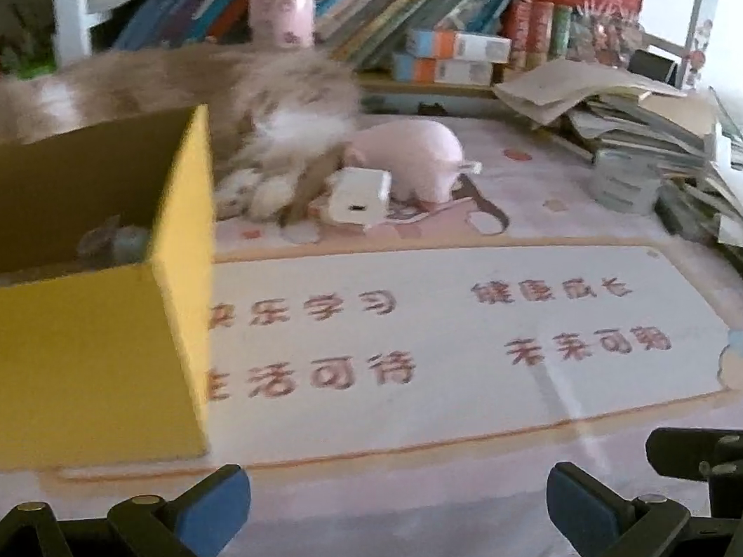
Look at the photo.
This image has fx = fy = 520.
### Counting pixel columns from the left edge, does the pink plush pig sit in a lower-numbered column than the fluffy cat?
no

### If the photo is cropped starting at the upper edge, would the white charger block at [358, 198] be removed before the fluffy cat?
no

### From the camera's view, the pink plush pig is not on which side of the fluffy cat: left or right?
left

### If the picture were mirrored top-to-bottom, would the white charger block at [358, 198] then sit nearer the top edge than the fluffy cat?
yes

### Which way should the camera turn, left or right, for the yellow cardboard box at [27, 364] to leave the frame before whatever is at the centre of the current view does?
right

